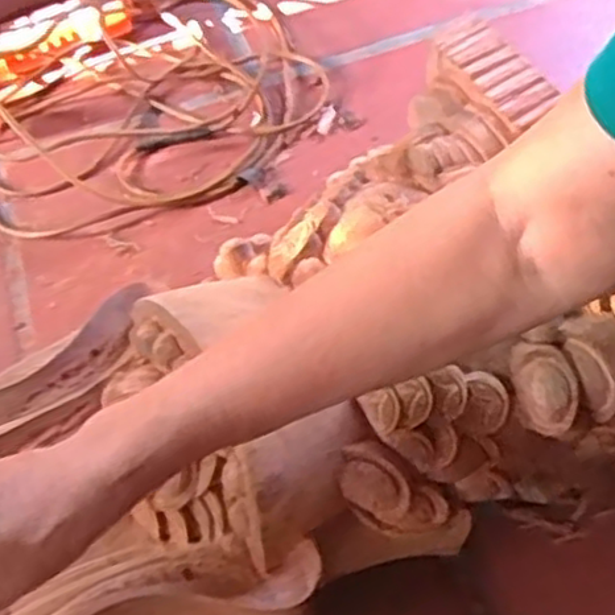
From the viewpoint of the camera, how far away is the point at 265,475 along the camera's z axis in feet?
1.47

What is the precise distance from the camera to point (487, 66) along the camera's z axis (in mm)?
546

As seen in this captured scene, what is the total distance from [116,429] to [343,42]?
65.5 cm

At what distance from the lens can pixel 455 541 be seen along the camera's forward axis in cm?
52.7

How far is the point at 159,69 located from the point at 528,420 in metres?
0.61

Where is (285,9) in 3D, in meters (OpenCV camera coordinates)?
(-0.025, -0.341, 0.949)

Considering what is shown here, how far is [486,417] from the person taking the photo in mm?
463

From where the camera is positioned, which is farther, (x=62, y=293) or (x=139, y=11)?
(x=139, y=11)

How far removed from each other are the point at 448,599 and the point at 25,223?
521 millimetres

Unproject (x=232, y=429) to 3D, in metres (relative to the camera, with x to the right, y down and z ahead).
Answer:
(-0.033, 0.055, 0.376)

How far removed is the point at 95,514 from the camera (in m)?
0.36

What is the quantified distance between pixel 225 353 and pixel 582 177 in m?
0.17

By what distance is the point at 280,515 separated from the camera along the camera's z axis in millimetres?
451

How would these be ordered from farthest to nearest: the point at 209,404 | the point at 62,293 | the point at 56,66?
the point at 56,66
the point at 62,293
the point at 209,404

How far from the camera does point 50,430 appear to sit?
0.52 meters

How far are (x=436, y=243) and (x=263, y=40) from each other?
632mm

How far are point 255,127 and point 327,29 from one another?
0.581 feet

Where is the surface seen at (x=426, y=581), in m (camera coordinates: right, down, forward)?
(0.084, 0.191, 0.582)

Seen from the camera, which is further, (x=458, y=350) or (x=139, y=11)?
(x=139, y=11)

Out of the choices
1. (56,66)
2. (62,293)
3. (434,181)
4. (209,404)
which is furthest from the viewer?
(56,66)

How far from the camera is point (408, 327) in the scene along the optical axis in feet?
1.21

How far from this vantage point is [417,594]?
0.58 metres

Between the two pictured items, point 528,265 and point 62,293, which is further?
point 62,293
